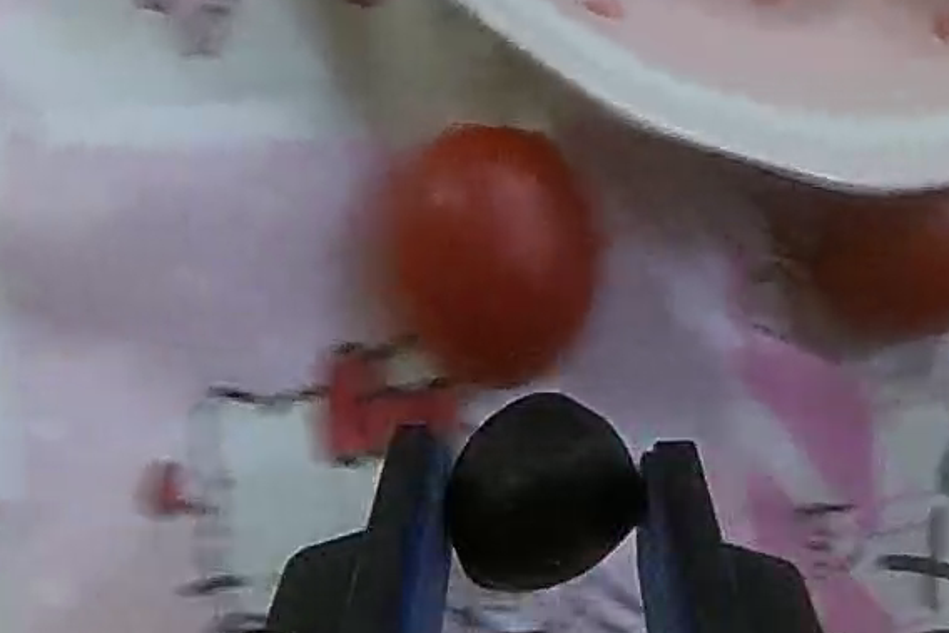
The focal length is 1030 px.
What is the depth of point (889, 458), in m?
0.17
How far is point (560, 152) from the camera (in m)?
0.17
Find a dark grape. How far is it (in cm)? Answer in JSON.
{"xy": [543, 508], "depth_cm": 11.2}
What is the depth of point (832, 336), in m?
0.17
